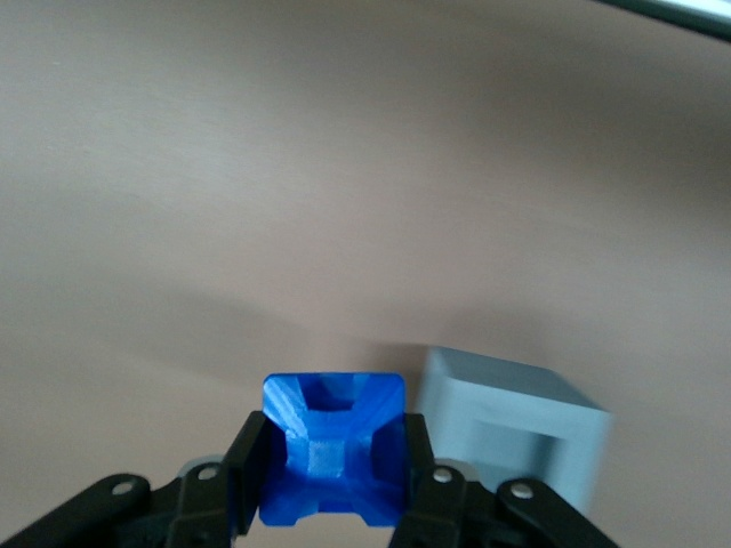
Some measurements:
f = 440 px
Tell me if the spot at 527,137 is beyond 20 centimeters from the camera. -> yep
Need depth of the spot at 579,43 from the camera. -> 30.7 centimeters
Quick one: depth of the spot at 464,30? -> 30.7 centimeters
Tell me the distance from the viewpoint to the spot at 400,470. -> 13.6 centimeters
